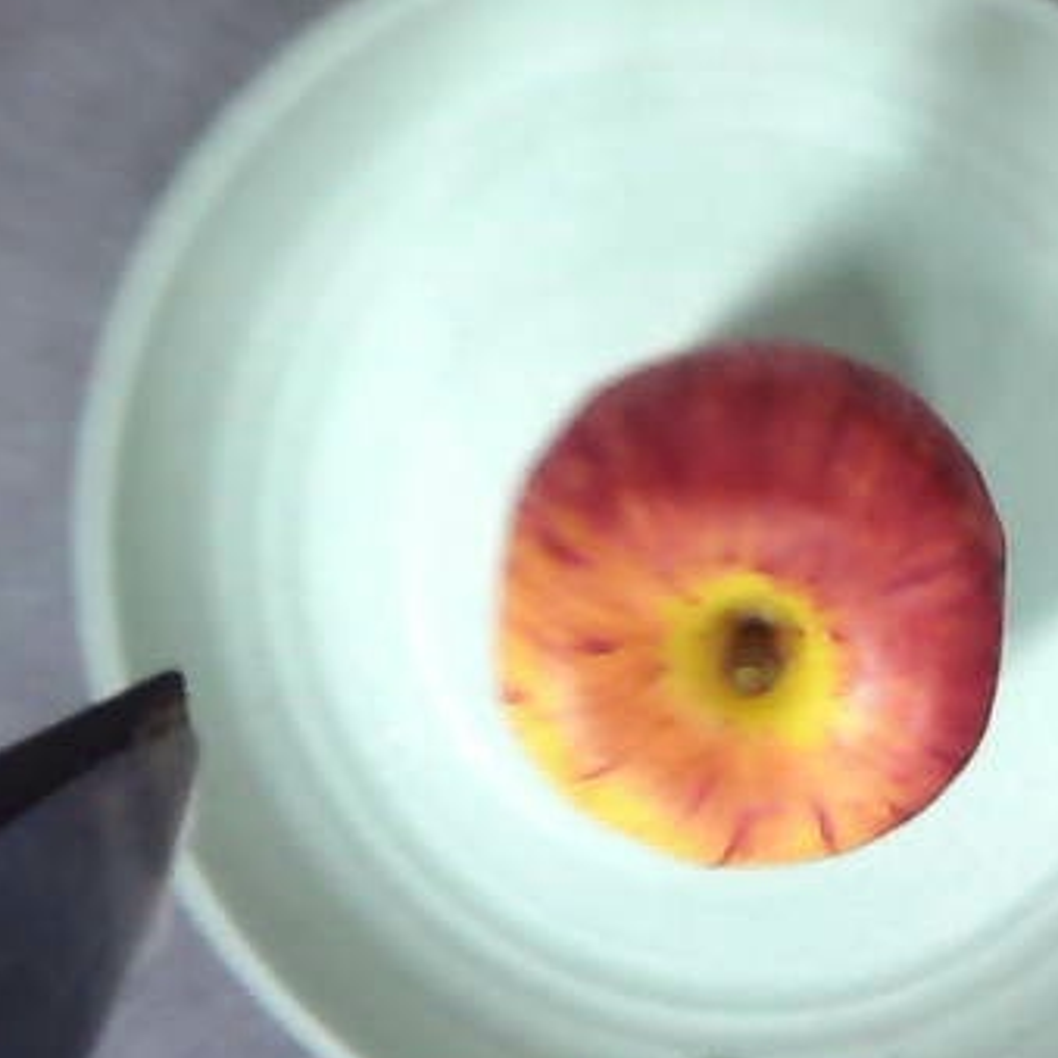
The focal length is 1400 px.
1. For my lab report, what is the width of the apple?
roughly 2.5 in
2. I'd like the distance from the camera to the apple.
roughly 6.7 in
